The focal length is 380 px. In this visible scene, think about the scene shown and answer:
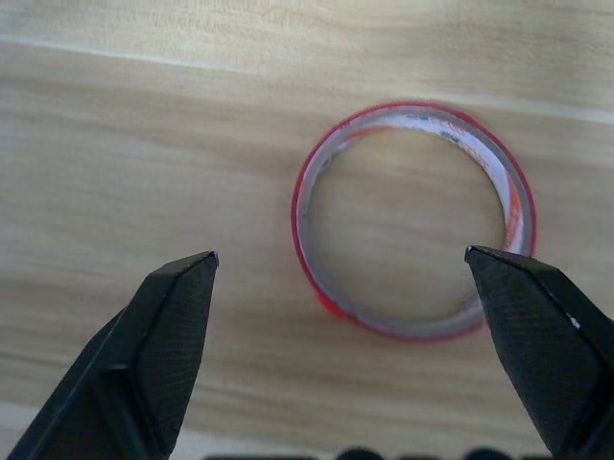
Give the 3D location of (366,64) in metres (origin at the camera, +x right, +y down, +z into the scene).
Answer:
(0.025, -0.068, 0.152)

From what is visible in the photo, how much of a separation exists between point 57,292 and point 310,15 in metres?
0.147

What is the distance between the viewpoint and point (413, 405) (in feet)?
0.426

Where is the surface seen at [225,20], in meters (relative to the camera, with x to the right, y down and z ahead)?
(-0.032, -0.087, 0.153)

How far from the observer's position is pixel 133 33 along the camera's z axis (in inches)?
5.95

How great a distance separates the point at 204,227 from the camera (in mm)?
142

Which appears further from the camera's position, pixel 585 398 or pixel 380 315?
pixel 380 315

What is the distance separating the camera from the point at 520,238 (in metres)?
0.141

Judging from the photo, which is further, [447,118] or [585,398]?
[447,118]

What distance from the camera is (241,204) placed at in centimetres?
14.3

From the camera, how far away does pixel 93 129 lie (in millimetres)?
146

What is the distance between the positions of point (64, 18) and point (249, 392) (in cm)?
16.5

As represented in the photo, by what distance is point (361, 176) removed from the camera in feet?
0.478

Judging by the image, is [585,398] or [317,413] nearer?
[585,398]

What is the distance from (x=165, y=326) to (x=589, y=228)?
0.152m

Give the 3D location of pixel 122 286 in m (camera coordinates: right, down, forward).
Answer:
(-0.067, 0.020, 0.139)

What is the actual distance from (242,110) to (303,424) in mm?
120

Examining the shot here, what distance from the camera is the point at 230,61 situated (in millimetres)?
152

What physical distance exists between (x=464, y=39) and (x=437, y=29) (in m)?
0.012

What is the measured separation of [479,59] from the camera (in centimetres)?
15.2
